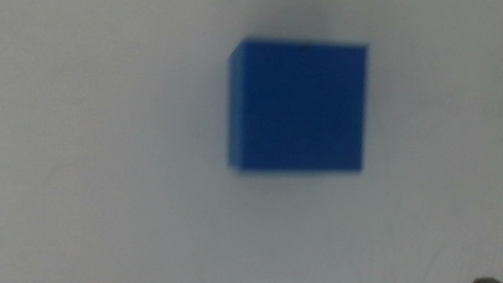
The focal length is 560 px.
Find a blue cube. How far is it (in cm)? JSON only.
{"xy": [296, 80], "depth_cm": 22.8}
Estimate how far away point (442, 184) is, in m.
0.294
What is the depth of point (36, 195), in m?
0.254
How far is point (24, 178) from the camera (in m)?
0.252
